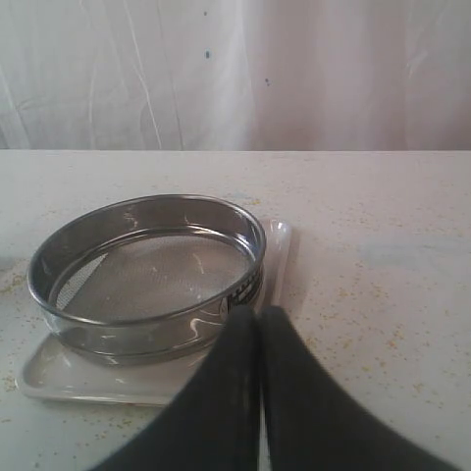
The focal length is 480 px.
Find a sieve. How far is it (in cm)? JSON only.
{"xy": [136, 284], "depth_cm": 47.4}
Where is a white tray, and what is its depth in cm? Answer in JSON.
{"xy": [58, 375], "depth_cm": 37.5}
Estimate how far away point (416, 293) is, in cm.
41.8
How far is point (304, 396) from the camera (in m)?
0.077
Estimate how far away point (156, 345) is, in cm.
36.1
